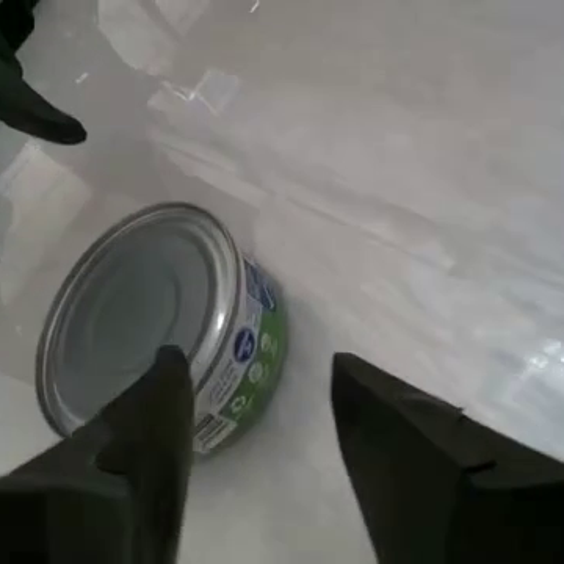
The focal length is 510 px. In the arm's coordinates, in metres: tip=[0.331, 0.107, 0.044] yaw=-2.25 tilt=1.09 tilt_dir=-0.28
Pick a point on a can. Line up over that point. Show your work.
Can: at (163, 287)
Where the gripper would land: (355, 425)
Error right in the image ≈ -0.038 m
Error up in the image ≈ 0.040 m
Image right, in the arm's axes = (cos(yaw), sin(yaw)) = (cos(-2.25), sin(-2.25)) = (-0.628, -0.778)
Image up, in the arm's axes = (-sin(yaw), cos(yaw)) = (0.778, -0.628)
Move = error right × image right + error up × image up = -0.038 × (-0.628, -0.778) + 0.040 × (0.778, -0.628) = (0.055, 0.004) m
Target = tip + move = (0.331, 0.107) + (0.055, 0.004) = (0.386, 0.111) m
Length of the move = √(0.055² + 0.004²) = 0.055 m
Lined up before the move (within 0.02 m)? 0.055 ≥ 0.02, so no
